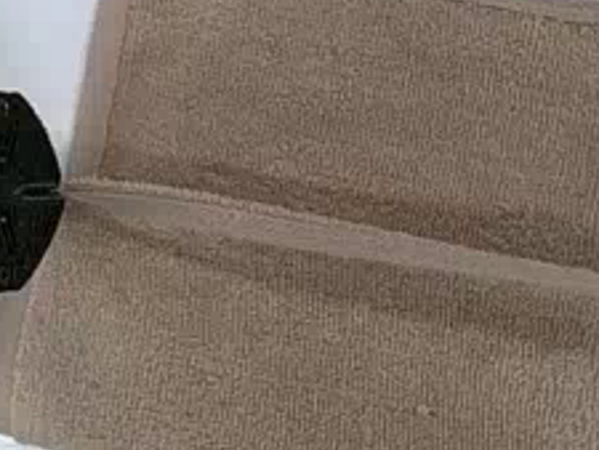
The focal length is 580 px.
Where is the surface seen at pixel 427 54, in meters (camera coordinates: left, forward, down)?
(-0.050, 0.230, -0.068)

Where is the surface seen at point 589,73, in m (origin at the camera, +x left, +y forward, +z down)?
(-0.112, 0.228, -0.059)

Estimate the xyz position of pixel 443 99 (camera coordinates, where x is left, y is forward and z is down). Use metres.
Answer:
(-0.056, 0.230, -0.050)

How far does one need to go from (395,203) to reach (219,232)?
0.231ft

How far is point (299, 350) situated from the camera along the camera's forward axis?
232 mm

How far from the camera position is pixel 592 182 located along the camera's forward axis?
22.9 cm

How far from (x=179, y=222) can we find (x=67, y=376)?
0.255ft

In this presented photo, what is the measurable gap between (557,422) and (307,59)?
0.170 m

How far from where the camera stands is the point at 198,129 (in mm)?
230

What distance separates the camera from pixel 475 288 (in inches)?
9.11

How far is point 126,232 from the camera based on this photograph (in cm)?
23.1

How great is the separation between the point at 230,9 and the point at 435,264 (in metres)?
0.131

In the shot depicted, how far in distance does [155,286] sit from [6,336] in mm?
67

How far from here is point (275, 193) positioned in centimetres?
23.0

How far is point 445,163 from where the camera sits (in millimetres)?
230

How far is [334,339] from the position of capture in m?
0.232

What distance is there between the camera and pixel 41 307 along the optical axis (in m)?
0.231

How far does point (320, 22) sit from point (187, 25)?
54 millimetres
